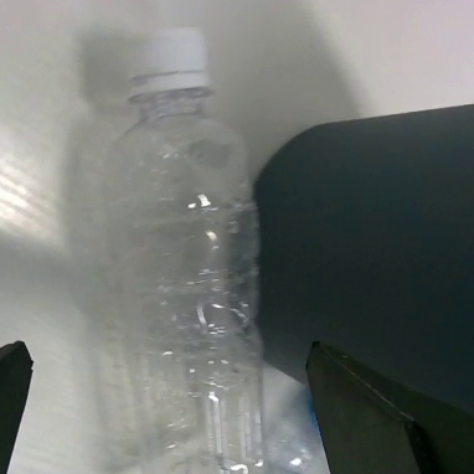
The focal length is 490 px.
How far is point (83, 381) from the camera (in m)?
0.228
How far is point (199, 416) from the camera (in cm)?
20.6
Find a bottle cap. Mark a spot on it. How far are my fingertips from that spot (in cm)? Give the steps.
Where the fingertips would meet: pixel (166, 354), depth ≈ 14.9 cm
Bottle cap: pixel (174, 56), depth ≈ 17.1 cm
Ahead = object depth − fingertip depth = 17.1 − 14.9 = 2.2 cm
Right of the fingertips ≈ 0.2 cm
Down from the fingertips ≈ -10.2 cm
Total distance = √(ahead² + right² + down²) = √(2.2² + 0.2² + (-10.2)²) = 10.4 cm
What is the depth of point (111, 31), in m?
0.199
